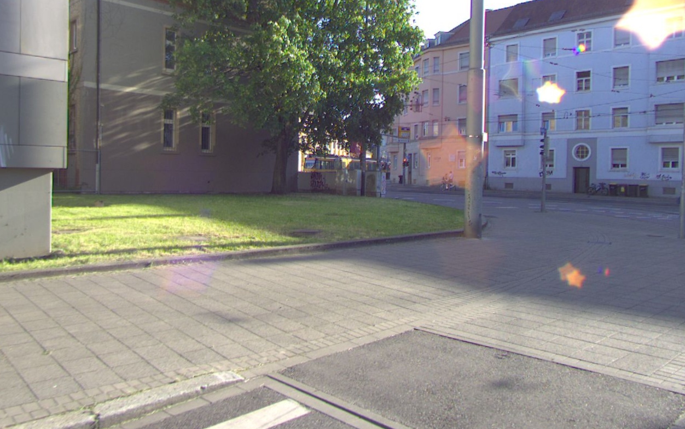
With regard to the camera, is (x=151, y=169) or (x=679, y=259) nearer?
(x=679, y=259)

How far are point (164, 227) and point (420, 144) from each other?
56.4 metres

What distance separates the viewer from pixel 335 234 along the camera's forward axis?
11.9 m

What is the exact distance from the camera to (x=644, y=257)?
11.0m

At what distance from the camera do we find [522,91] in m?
54.0

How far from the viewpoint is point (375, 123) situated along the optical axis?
2708 cm

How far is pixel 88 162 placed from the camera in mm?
23891

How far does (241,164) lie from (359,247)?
20816 millimetres

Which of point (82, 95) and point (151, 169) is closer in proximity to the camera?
point (82, 95)

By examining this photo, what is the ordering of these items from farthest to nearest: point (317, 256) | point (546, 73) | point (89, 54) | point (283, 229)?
point (546, 73) → point (89, 54) → point (283, 229) → point (317, 256)

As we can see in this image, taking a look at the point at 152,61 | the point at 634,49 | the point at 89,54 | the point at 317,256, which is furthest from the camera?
the point at 634,49

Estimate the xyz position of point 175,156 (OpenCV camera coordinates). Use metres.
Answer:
(-8.64, -2.87, 27.19)

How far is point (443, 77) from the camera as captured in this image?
60189 mm

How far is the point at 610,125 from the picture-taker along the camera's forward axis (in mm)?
49587

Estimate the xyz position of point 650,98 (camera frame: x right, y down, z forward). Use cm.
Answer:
(2508, -923, 4759)

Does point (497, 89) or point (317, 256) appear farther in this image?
point (497, 89)

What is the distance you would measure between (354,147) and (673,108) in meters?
32.5

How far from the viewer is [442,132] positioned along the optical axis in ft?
199

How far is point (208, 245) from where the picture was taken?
9327 mm

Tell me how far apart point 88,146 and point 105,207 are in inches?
410

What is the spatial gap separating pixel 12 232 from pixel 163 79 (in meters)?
20.3

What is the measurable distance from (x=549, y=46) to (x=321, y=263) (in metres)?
50.7

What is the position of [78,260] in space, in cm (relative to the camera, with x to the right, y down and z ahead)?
(-373, 64, 736)
